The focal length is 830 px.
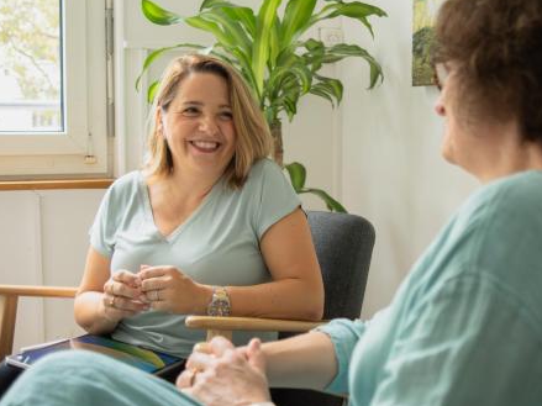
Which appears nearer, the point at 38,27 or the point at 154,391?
the point at 154,391

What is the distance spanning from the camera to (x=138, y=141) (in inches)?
127

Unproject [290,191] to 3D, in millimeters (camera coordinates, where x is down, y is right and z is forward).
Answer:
(-27, 49, 2045)

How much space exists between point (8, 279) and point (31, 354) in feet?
4.35

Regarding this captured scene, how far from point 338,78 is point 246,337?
1.64m

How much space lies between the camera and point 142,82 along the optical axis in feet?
10.4

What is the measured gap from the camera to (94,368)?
1.10m

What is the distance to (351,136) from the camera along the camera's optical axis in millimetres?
3306

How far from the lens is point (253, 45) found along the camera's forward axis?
2.73m

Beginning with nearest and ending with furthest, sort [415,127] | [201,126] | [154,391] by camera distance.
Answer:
1. [154,391]
2. [201,126]
3. [415,127]

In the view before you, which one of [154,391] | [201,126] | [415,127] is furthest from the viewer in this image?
[415,127]

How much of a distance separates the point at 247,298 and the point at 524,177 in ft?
3.55

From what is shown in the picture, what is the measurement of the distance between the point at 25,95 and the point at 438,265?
2598 millimetres

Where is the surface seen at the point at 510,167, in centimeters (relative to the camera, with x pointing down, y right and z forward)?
(-4, 30, 101)

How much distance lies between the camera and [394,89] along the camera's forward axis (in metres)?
2.93

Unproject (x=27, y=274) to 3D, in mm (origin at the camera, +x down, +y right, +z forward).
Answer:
(262, -884, 3088)

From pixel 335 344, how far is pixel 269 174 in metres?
0.69

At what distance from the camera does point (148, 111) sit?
319 cm

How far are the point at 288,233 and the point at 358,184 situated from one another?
4.30ft

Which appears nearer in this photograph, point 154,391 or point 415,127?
point 154,391

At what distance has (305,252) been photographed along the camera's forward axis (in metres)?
1.99

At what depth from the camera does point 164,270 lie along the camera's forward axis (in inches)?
72.1
